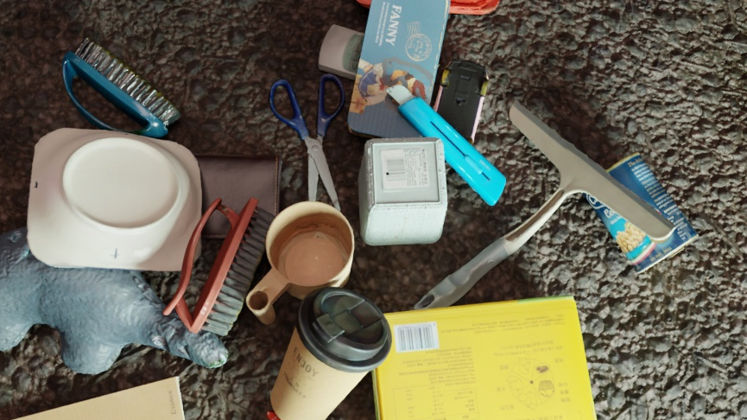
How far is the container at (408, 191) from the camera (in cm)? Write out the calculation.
Edge pixels: (402, 138), (402, 244)
Actual size ~ 11.0 cm
Apparent size = 244 - 138 = 106 px
Focal length ~ 790 px
Depth = focal length * actual size / apparent size = 790 * 11.0 / 106 = 82.0 cm
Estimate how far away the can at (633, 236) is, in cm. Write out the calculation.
Edge pixels: (611, 166), (671, 256)
Actual size ~ 11.6 cm
Apparent size = sqrt((671 - 611)**2 + (256 - 166)**2) = 108 px
Depth = focal length * actual size / apparent size = 790 * 11.6 / 108 = 84.9 cm
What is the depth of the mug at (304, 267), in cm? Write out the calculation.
Edge pixels: (338, 210), (262, 322)
Actual size ~ 13.6 cm
Apparent size = sqrt((338 - 262)**2 + (322 - 210)**2) = 135 px
Depth = focal length * actual size / apparent size = 790 * 13.6 / 135 = 79.6 cm
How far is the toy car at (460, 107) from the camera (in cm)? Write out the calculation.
Edge pixels: (474, 62), (456, 131)
Actual size ~ 8.0 cm
Apparent size = sqrt((474 - 456)**2 + (131 - 62)**2) = 71 px
Depth = focal length * actual size / apparent size = 790 * 8.0 / 71 = 89.0 cm
